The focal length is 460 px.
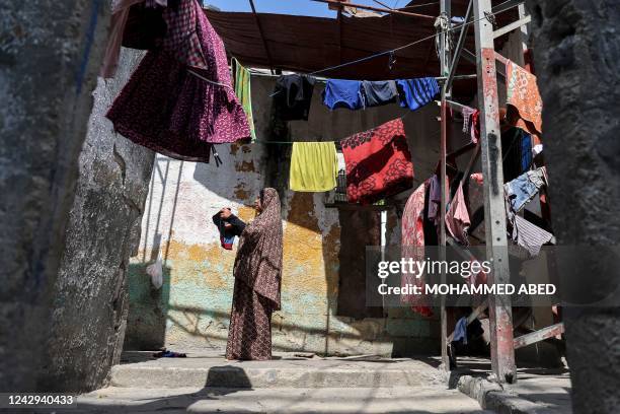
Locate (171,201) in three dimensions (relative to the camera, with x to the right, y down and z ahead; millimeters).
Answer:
(-2121, -85, 7117)

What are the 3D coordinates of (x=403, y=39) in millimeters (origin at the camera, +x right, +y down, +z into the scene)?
(1264, -2261, 6258)

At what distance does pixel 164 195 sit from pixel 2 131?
612cm

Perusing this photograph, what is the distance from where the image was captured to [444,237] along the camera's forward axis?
476cm

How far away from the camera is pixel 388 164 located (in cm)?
617

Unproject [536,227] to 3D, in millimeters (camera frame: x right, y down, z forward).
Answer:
(2085, 191, 4273)

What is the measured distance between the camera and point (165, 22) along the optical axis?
9.37 ft

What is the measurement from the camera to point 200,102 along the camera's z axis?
3342mm

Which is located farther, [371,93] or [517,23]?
[371,93]

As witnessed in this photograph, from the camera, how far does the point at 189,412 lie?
3.00 m

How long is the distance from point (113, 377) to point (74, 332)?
36.4 inches

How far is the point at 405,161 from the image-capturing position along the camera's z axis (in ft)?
20.1

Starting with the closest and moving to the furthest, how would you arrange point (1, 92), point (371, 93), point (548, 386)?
point (1, 92), point (548, 386), point (371, 93)

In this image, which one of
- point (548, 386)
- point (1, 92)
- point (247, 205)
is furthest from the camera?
point (247, 205)

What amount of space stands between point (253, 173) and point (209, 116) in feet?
12.9

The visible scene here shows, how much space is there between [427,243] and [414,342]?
6.96ft

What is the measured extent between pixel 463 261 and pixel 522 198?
2.86 ft

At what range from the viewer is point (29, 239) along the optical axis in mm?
1167

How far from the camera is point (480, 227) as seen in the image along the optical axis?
5035 mm

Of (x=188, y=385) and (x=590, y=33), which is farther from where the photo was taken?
(x=188, y=385)

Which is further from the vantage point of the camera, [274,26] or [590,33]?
[274,26]

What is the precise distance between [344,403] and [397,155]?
357cm

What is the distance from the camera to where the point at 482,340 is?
21.0 ft
